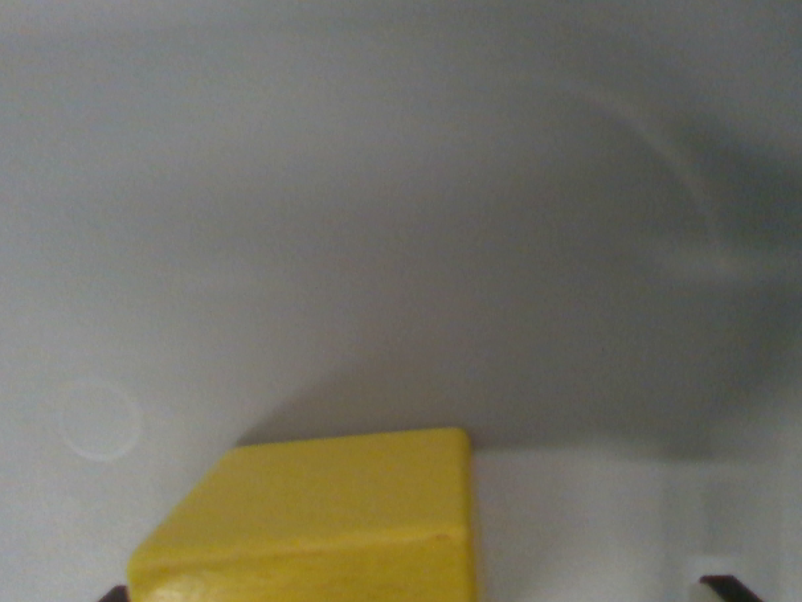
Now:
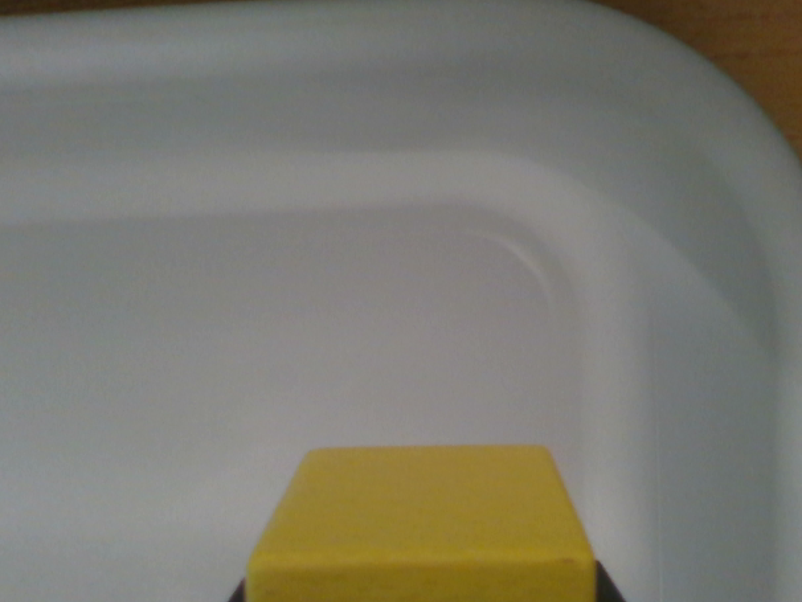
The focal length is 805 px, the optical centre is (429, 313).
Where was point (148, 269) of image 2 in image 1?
out of view
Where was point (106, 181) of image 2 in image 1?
out of view
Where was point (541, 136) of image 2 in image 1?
out of view
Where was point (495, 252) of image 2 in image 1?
[586, 123]
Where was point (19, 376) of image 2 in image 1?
out of view
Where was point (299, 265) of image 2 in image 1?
[118, 157]
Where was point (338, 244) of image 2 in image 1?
[208, 105]
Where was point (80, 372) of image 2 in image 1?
out of view
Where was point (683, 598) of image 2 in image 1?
out of view
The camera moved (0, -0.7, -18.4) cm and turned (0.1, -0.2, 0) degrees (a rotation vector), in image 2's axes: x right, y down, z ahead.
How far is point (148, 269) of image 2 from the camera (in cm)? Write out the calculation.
In image 1: out of view, so can't triangulate
Estimated depth ≈ 32.3 cm
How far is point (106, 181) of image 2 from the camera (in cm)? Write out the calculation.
In image 1: out of view, so can't triangulate
Estimated depth ≈ 31.7 cm
